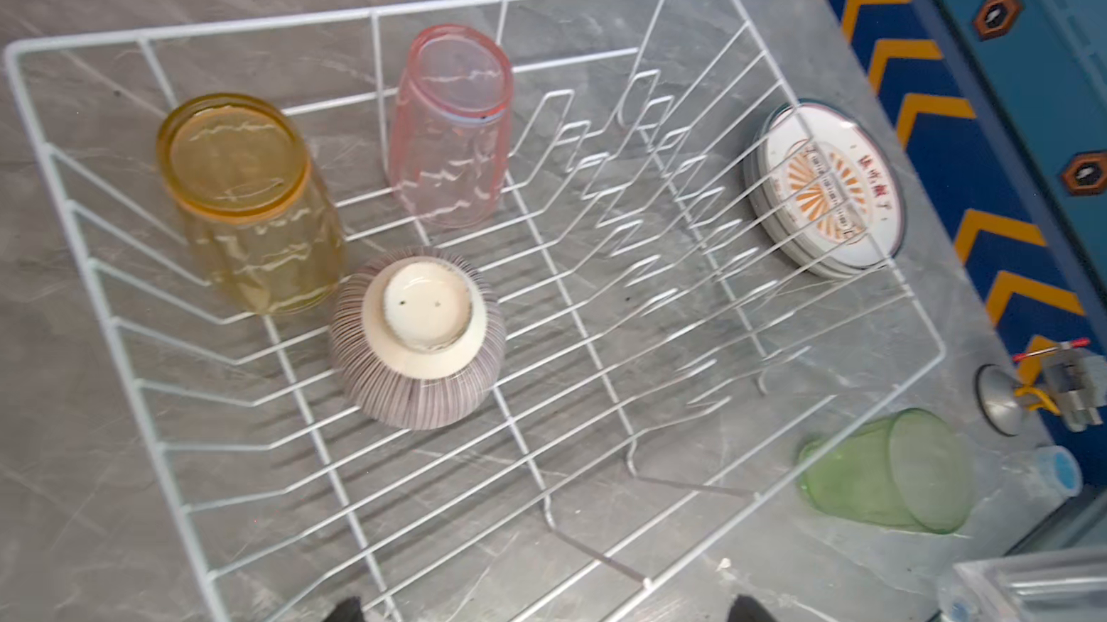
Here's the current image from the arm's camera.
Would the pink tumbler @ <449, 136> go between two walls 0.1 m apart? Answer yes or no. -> Yes.
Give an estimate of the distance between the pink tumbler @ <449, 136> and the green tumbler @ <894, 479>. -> 0.361 m.
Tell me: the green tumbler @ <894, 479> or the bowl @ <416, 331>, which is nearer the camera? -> The bowl.
